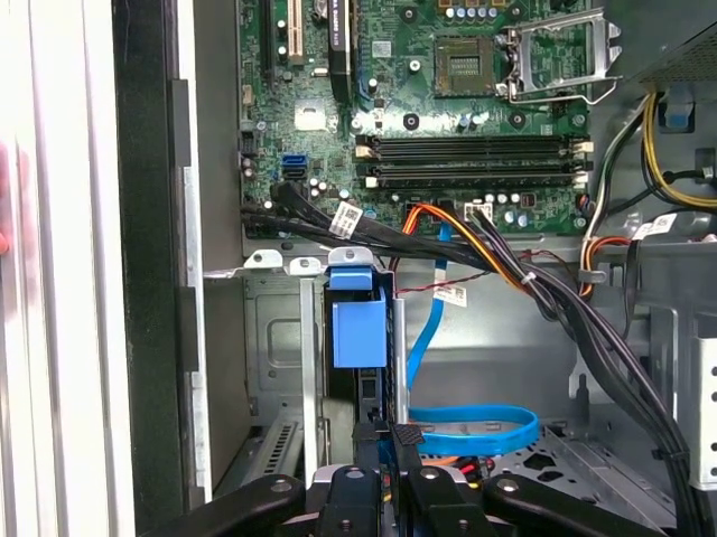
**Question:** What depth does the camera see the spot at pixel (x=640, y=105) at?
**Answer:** Approximately 30.4cm.

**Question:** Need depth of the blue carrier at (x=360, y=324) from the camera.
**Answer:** Approximately 17.6cm.

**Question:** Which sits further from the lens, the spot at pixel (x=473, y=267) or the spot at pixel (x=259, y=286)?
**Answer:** The spot at pixel (x=259, y=286).

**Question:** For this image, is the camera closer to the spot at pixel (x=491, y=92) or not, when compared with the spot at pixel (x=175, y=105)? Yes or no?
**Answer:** No.

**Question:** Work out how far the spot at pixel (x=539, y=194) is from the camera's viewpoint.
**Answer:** Approximately 31.4cm.

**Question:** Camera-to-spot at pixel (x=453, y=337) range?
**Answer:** Approximately 33.7cm.

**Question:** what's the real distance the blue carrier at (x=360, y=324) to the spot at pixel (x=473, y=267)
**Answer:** Approximately 11.8cm.

